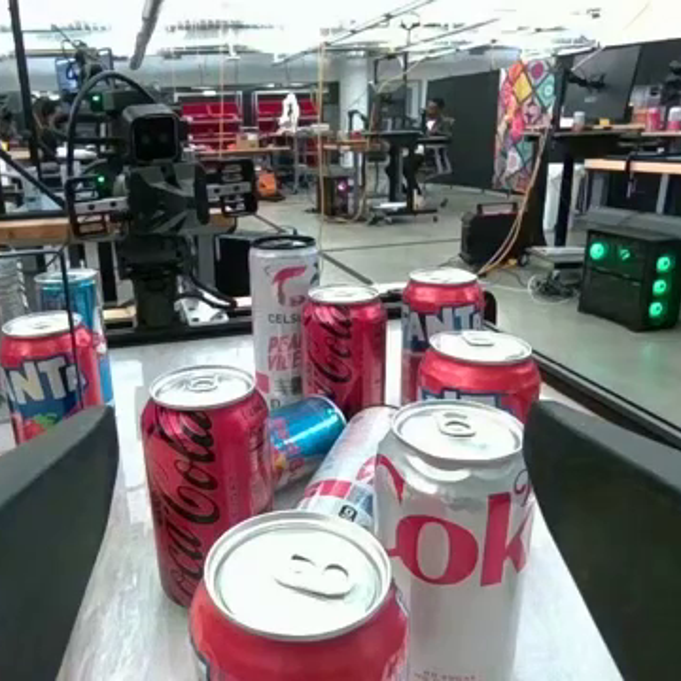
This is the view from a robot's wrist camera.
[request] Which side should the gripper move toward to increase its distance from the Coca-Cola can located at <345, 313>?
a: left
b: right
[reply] a
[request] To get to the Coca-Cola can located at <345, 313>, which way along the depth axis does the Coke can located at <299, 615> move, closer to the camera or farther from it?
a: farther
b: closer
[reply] a
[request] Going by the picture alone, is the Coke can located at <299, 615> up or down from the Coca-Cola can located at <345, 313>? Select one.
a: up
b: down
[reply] b
